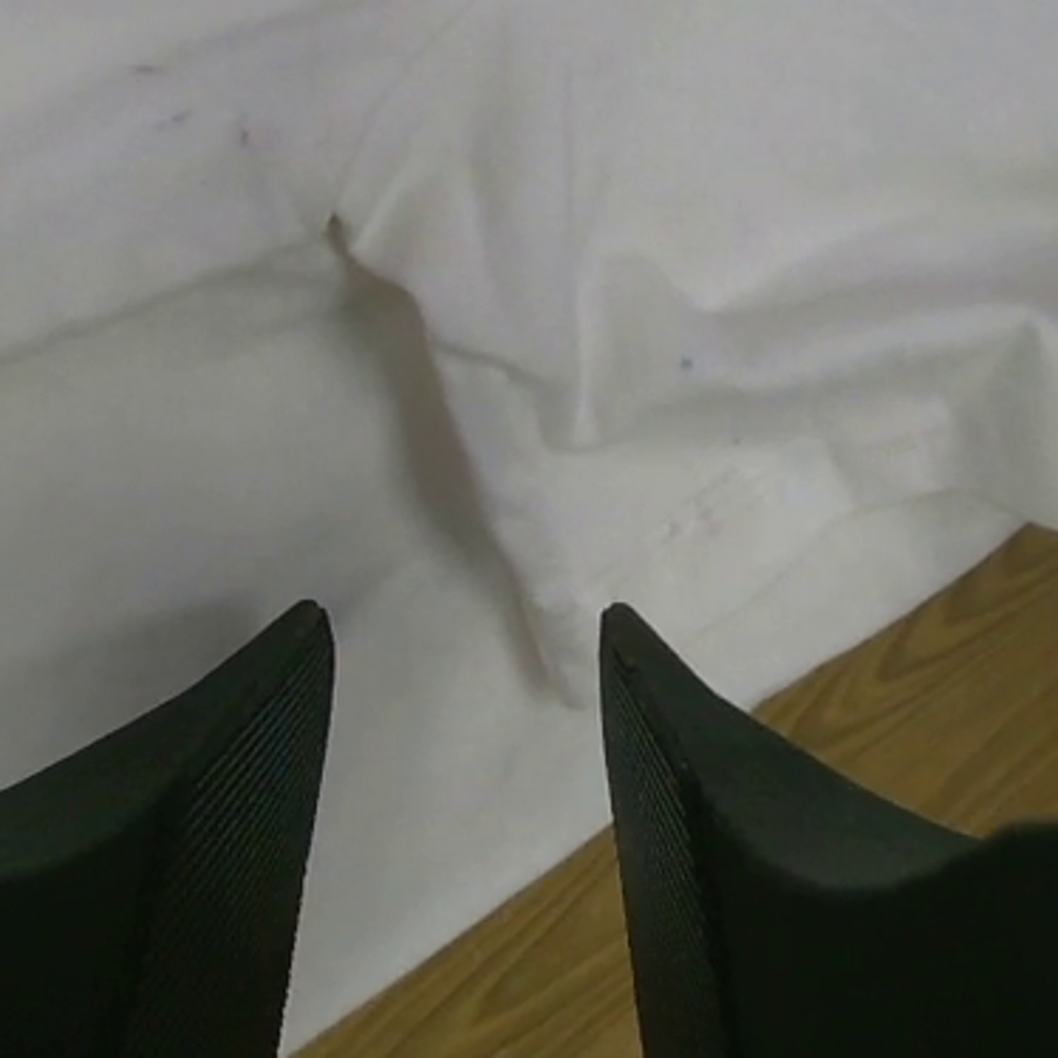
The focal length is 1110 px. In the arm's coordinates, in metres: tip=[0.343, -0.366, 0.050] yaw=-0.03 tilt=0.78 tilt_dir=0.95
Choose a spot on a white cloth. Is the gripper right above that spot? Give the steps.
White cloth: pixel (827, 162)
Where the gripper would land: (374, 566)
Error right in the image ≈ 0.074 m
Error up in the image ≈ 0.061 m
Image right, in the arm's axes = (cos(yaw), sin(yaw)) = (cos(-0.03), sin(-0.03)) = (1.000, -0.030)
Image up, in the arm's axes = (-sin(yaw), cos(yaw)) = (0.030, 1.000)
Move = error right · image right + error up · image up = 0.074 · (1.000, -0.030) + 0.061 · (0.030, 1.000) = (0.076, 0.059) m
New position = tip + move = (0.343, -0.366) + (0.076, 0.059) = (0.419, -0.307) m
Distance to move = √(0.076² + 0.059²) = 0.096 m
Lined up (within 0.02 m)? 0.096 ≥ 0.02, so no
